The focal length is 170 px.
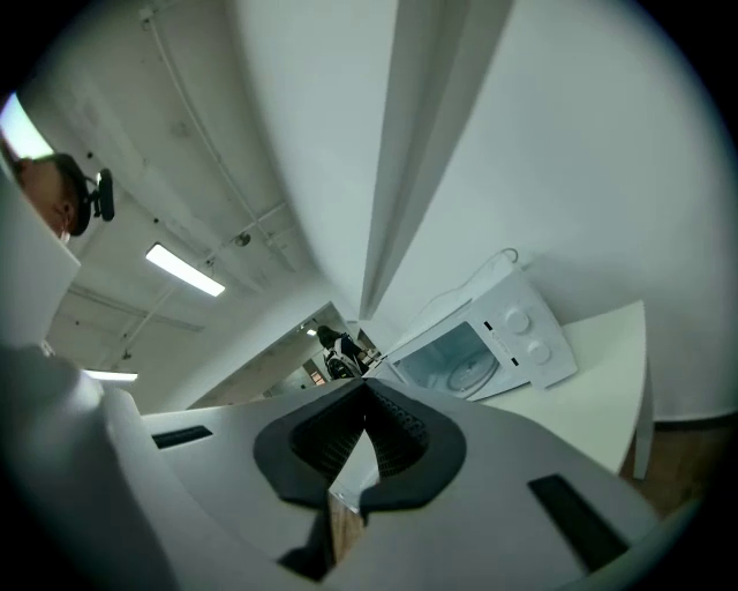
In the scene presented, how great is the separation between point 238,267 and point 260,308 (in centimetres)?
106.7

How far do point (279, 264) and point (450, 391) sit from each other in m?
3.57

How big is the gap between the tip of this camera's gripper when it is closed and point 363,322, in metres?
3.19

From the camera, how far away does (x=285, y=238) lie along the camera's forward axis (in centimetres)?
260.7

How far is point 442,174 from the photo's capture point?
49.9cm

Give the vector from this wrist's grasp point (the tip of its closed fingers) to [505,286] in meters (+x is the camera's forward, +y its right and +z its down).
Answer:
(0.146, 0.238, -0.067)

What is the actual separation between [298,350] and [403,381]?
4.49m

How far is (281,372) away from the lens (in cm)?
409.2

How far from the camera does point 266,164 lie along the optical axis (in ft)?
4.85

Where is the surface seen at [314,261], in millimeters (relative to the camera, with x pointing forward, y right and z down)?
(3234, -1057, -640)

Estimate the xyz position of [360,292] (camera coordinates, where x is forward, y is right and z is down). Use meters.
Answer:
(1.813, -0.093, -0.023)

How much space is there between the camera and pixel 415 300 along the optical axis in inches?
50.00

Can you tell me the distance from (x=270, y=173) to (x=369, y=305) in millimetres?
2081

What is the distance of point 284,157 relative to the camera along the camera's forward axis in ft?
3.54

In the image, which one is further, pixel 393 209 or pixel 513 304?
pixel 393 209

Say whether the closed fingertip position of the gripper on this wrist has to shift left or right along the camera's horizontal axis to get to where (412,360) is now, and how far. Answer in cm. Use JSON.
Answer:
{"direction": "right", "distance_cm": 15.8}

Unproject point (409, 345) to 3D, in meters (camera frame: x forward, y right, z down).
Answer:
(0.465, 0.112, 0.141)

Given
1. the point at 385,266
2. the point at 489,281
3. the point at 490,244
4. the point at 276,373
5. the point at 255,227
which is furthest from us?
the point at 276,373

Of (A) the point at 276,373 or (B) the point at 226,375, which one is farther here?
(A) the point at 276,373

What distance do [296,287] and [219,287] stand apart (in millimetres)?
1534

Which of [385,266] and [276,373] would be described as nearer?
[385,266]

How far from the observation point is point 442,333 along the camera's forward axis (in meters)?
0.39

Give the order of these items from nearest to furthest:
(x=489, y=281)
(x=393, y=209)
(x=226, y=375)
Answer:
(x=489, y=281)
(x=393, y=209)
(x=226, y=375)

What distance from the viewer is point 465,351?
23.73 inches

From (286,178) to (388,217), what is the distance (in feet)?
4.04

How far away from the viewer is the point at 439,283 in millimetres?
901

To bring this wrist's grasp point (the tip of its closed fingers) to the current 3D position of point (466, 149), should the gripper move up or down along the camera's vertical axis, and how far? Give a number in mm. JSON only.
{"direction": "up", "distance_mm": 470}
